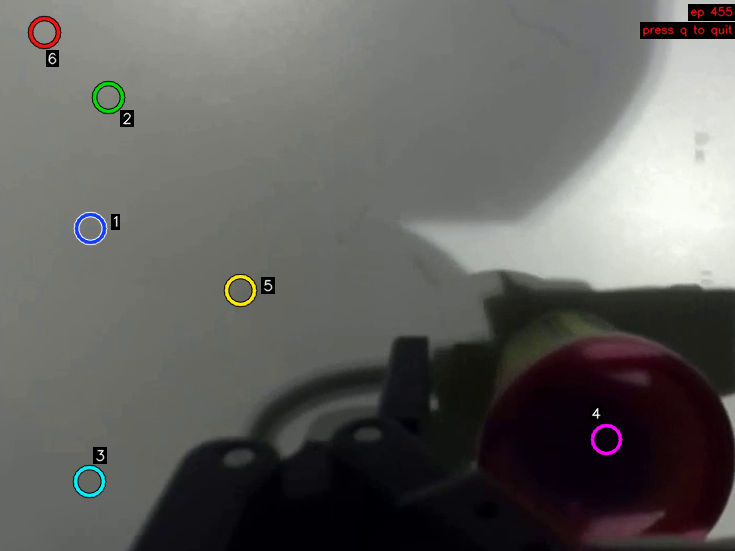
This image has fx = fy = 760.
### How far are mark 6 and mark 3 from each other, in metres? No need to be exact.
0.12 m

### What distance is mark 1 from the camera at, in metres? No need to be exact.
0.21 m

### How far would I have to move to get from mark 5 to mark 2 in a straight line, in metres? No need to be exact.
0.06 m

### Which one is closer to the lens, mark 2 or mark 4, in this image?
mark 4

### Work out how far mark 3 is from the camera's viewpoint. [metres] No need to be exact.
0.22 m

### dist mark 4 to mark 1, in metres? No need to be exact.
0.14 m

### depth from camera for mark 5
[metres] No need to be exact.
0.21 m

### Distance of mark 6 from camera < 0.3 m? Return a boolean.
true

